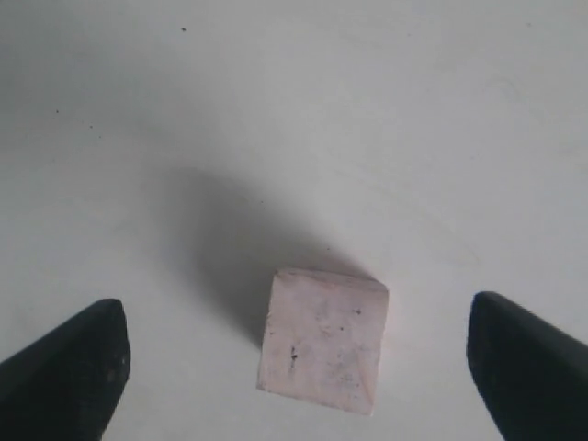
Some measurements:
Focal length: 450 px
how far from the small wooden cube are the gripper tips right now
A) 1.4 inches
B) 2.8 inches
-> A
